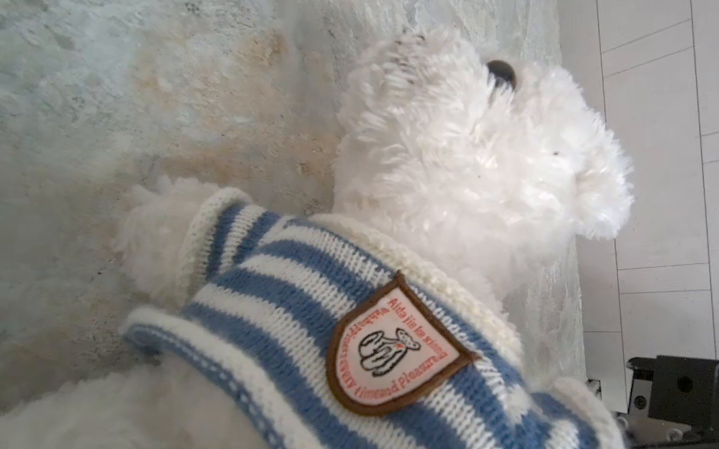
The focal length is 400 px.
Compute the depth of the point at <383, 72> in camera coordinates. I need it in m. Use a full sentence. The distance from the camera to the point at <383, 72> comes out to 0.151 metres.
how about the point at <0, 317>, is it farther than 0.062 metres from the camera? yep
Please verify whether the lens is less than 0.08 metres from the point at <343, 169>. nope
